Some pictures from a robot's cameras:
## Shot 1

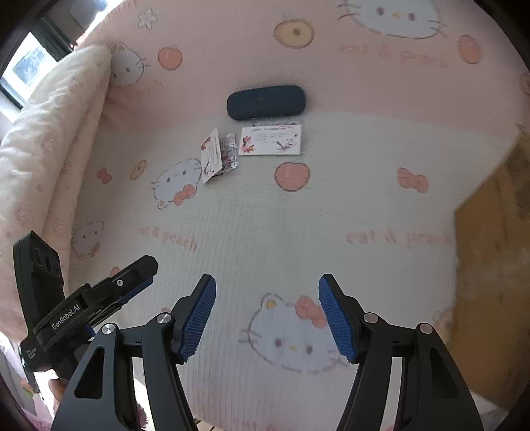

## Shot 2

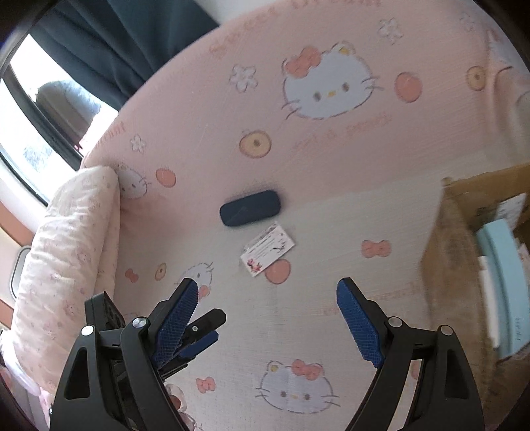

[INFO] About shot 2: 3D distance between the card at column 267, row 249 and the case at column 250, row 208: 107 mm
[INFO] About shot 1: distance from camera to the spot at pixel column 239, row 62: 302 mm
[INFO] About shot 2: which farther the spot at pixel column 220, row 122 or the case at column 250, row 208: The case at column 250, row 208
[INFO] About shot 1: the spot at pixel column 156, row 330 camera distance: 65 mm
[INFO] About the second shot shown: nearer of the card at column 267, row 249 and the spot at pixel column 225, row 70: The spot at pixel column 225, row 70
